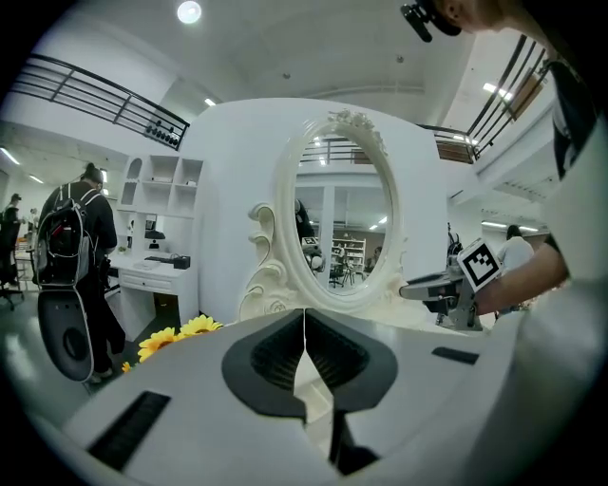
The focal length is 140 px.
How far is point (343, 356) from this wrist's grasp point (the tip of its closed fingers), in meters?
0.049

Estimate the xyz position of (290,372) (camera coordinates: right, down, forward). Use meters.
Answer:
(-0.009, 0.098, 0.084)

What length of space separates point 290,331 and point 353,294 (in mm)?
420

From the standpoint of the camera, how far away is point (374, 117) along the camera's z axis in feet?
2.865

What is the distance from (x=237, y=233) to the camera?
1373mm

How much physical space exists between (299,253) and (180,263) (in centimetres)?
141.9

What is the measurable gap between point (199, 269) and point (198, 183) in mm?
959

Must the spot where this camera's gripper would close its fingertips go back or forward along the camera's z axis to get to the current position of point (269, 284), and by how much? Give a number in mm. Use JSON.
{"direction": "forward", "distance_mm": 205}

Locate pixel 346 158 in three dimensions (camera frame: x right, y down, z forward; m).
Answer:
(0.982, -1.846, 2.915)

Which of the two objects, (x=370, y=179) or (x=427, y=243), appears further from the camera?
(x=370, y=179)

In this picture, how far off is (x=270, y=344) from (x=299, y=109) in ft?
6.125

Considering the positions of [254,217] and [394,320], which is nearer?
[254,217]

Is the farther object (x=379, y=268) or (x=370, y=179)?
(x=370, y=179)

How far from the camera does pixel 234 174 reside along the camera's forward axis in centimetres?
144.4

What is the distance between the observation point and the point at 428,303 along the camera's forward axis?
22.1 cm

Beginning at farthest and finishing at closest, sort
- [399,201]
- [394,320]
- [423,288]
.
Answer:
[399,201]
[394,320]
[423,288]

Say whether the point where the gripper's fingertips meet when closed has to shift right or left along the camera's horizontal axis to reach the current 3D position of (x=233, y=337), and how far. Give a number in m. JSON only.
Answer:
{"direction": "left", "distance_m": 0.046}

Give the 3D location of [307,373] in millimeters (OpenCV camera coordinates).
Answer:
(9, 265, 225)

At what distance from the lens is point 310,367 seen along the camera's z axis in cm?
24.1

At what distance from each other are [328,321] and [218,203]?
1.738 metres

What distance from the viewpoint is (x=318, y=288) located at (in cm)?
35.7

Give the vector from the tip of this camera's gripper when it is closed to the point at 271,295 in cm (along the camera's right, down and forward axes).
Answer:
(-8.0, 7.3, 20.2)

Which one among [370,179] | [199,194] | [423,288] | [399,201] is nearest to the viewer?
[423,288]

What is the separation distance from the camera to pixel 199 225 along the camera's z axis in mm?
1378

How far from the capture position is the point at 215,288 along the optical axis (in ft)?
4.631

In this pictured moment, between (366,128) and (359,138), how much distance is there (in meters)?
0.044

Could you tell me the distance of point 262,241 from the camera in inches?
11.92
